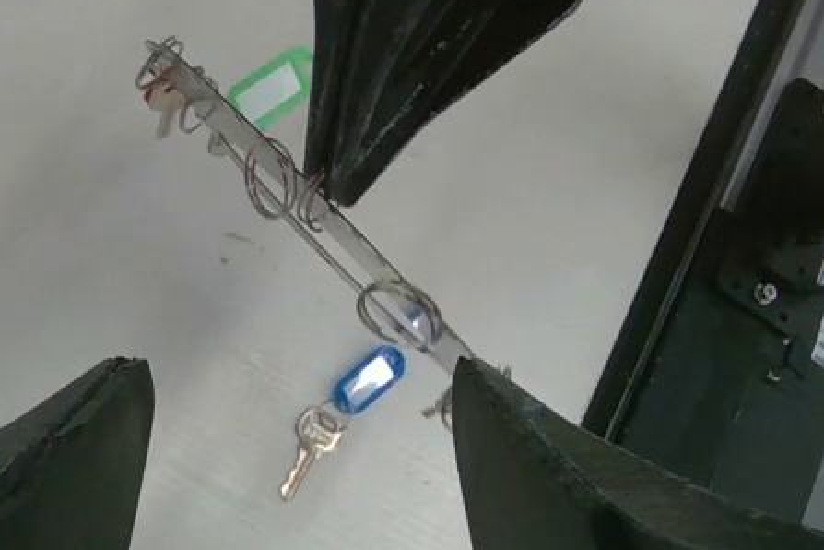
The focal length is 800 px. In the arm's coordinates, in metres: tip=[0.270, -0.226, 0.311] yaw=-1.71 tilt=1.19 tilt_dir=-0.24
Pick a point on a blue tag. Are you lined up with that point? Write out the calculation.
Blue tag: at (373, 373)
Where the gripper would land if lowered vertically: (171, 472)
Error right in the image ≈ 0.108 m
Error up in the image ≈ 0.056 m
Image right, in the arm's axes = (cos(yaw), sin(yaw)) = (cos(-1.71), sin(-1.71)) = (-0.139, -0.990)
Image up, in the arm's axes = (-sin(yaw), cos(yaw)) = (0.990, -0.139)
Move = error right × image right + error up × image up = 0.108 × (-0.139, -0.990) + 0.056 × (0.990, -0.139) = (0.040, -0.115) m
New position = tip + move = (0.270, -0.226) + (0.040, -0.115) = (0.310, -0.341) m
Length of the move = √(0.040² + (-0.115)²) = 0.122 m
Lined up (within 0.02 m)? 0.122 ≥ 0.02, so no
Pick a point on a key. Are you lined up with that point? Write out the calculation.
Key: at (319, 429)
Where the gripper would land if lowered vertically: (171, 472)
Error right in the image ≈ 0.078 m
Error up in the image ≈ 0.024 m
Image right, in the arm's axes = (cos(yaw), sin(yaw)) = (cos(-1.71), sin(-1.71)) = (-0.139, -0.990)
Image up, in the arm's axes = (-sin(yaw), cos(yaw)) = (0.990, -0.139)
Move = error right × image right + error up × image up = 0.078 × (-0.139, -0.990) + 0.024 × (0.990, -0.139) = (0.013, -0.081) m
New position = tip + move = (0.270, -0.226) + (0.013, -0.081) = (0.283, -0.307) m
Length of the move = √(0.013² + (-0.081)²) = 0.082 m
Lined up (within 0.02 m)? 0.082 ≥ 0.02, so no
